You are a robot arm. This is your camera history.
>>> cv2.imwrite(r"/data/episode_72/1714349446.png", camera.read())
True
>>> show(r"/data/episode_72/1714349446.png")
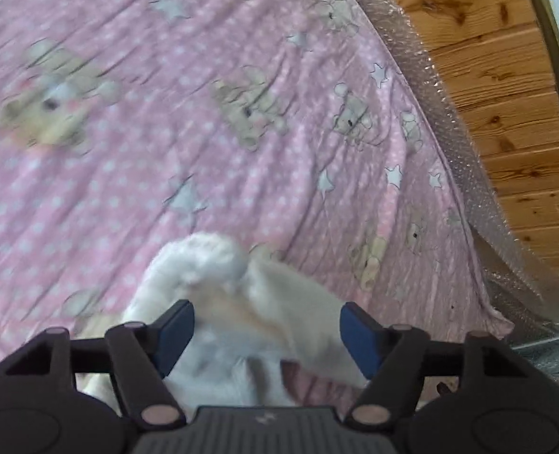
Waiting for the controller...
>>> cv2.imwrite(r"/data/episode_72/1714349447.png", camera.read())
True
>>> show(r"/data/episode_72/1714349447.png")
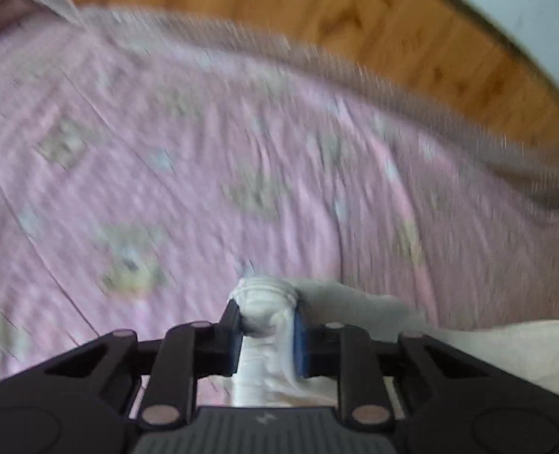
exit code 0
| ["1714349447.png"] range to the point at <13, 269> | 7.7 inches. |
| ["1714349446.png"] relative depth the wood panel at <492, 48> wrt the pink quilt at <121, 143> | 6.4 inches. |
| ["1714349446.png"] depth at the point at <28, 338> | 5.0 inches. |
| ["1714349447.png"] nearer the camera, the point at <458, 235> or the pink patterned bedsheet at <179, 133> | The pink patterned bedsheet at <179, 133>. |
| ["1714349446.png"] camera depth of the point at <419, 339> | 3.6 inches. |
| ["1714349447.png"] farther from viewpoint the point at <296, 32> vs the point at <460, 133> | The point at <460, 133>. |
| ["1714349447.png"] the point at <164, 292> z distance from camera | 9.3 inches. |
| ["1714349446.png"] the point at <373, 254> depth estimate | 13.0 inches. |
